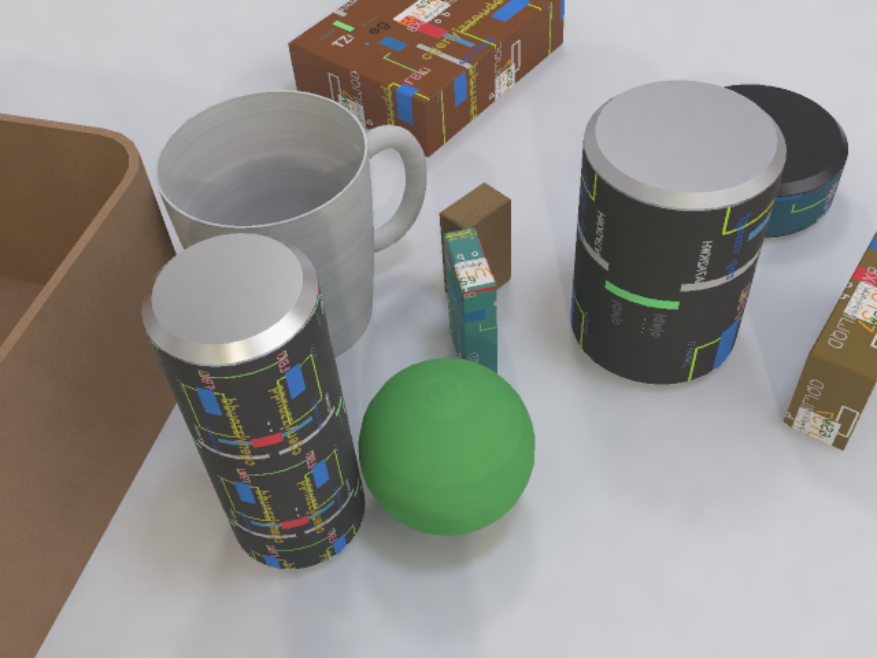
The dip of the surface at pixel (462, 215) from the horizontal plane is 1°.
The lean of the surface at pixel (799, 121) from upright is 90°.
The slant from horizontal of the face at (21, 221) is 90°.
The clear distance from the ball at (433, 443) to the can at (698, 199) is 2 inches.
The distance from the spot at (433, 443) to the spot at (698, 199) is 5 inches.
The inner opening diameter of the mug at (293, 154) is 3 inches.
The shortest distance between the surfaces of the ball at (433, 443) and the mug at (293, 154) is 2 inches.
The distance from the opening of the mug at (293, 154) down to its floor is 3 inches.
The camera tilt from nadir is 41°.
